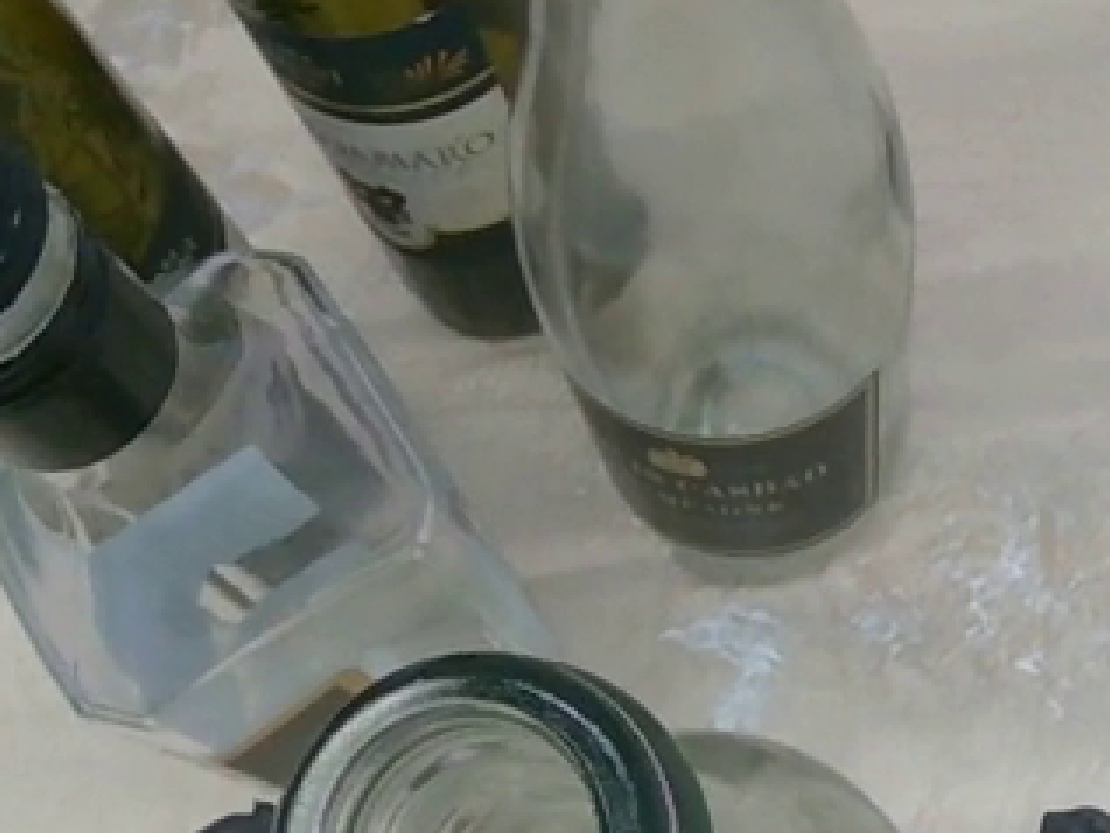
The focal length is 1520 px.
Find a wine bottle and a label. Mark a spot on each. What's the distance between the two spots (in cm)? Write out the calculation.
Wine bottle: pixel (716, 201), depth ≈ 27.1 cm
Label: pixel (765, 495), depth ≈ 35.0 cm
Difference in the image plane ≈ 5.6 cm
Depth difference = 35.0 − 27.1 = 7.9 cm
Straight-line distance = √(difference in the image plane² + depth difference²) = √(5.6² + 7.9²) = 9.7 cm
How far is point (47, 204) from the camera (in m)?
0.17
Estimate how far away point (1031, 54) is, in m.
0.47
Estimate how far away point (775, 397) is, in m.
0.31
